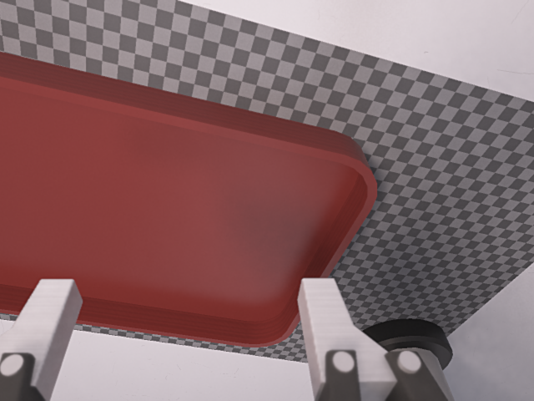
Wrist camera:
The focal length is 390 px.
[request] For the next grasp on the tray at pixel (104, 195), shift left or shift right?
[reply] Left, that's it.
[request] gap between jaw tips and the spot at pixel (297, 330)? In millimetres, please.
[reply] It's 275mm.
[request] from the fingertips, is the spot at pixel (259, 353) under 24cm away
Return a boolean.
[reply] false
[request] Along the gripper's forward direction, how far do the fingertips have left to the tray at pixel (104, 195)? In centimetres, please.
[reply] 12.7cm forward.
